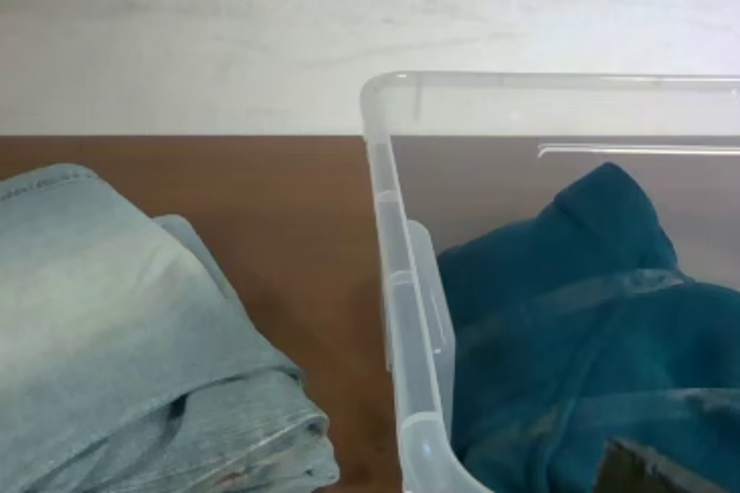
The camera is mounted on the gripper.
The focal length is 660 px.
<question>what's the side-to-side gap from the fingers to the light jeans at (x=136, y=425)
Round it.</question>
<answer>left: 6 cm</answer>
<question>Is the gripper going to be short of the light jeans at (x=136, y=425) even after moving 5 cm in the direction it points? Write 1 for yes and 0 for no.</question>
<answer>1</answer>
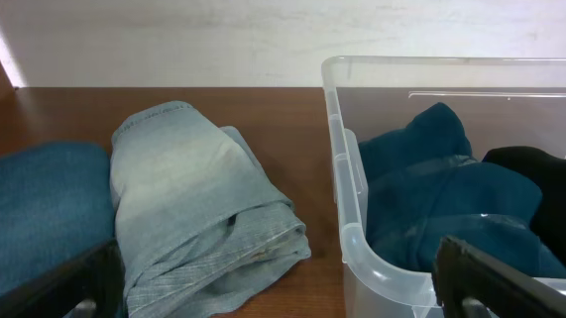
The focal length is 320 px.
<question>what's the side-to-side gap from the fingers to the container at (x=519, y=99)
Round it.</question>
<answer>right: 26 cm</answer>
<question>Is the gripper going to be short of the container even after moving 60 cm in the direction it points? Write 1 for yes and 0 for no.</question>
<answer>0</answer>
